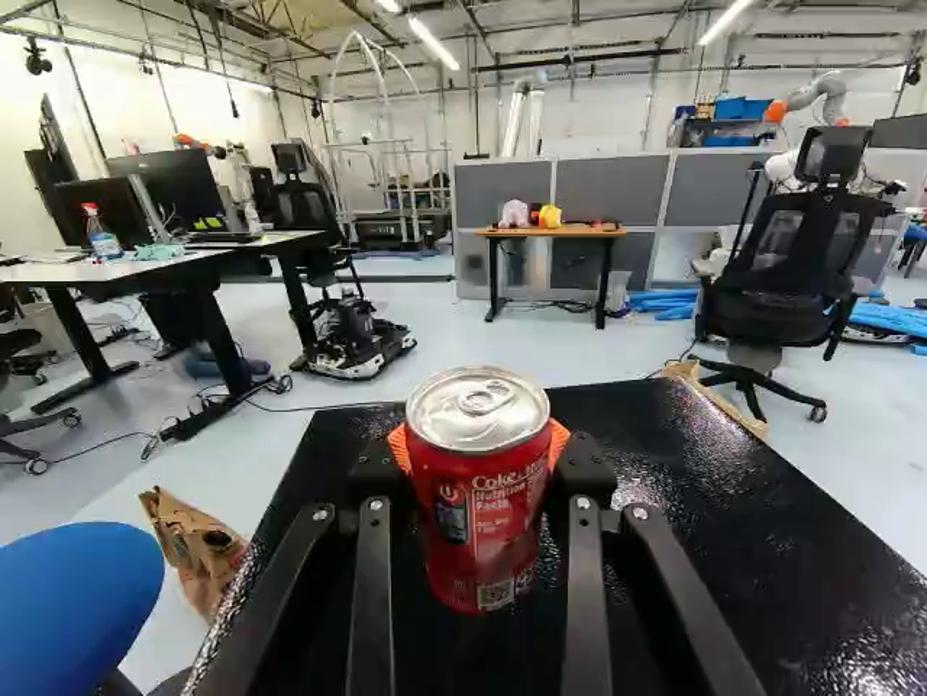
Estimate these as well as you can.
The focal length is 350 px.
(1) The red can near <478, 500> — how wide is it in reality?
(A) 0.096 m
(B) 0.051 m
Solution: (B)
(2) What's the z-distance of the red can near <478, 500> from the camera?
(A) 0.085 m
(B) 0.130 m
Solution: (B)
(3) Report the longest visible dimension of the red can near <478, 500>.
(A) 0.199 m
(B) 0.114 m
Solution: (B)
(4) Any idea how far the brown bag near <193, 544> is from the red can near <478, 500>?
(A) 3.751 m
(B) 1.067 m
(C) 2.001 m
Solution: (B)
